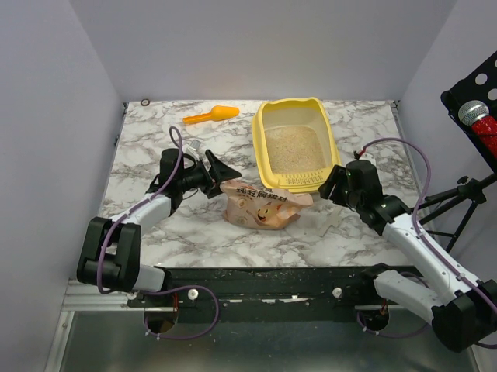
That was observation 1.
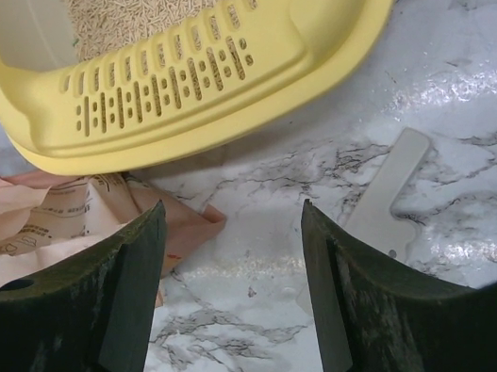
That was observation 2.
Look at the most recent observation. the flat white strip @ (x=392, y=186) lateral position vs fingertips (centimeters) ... right 10.5
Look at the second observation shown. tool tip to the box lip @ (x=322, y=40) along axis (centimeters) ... 7.2
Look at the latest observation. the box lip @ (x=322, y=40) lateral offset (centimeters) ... right 4.0
